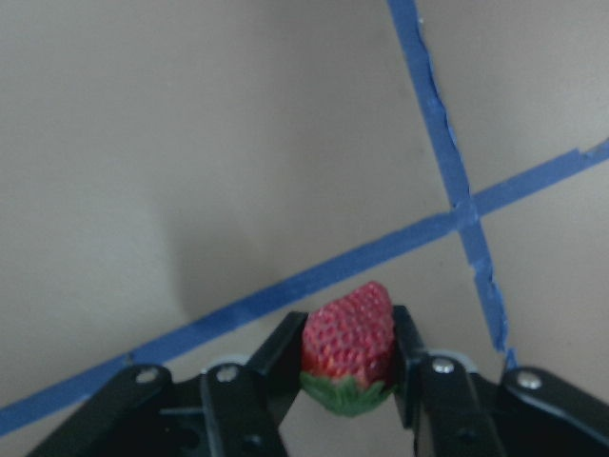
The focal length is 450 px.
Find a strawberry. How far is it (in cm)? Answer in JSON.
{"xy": [347, 335], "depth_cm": 13.1}
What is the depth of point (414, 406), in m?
0.118
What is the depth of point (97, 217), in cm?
14.9
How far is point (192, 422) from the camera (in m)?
0.099
